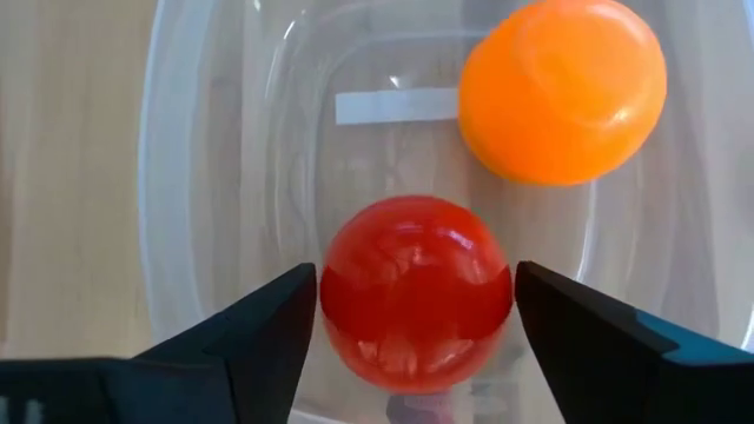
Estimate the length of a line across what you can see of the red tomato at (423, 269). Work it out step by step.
Real size ≈ 5.1 cm
Opposite edges: (373, 383), (453, 204)
Size in pixels = √((453 − 373)² + (383 − 204)²) = 196 px
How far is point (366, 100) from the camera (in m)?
0.148
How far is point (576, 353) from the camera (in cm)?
7.8
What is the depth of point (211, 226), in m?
0.148
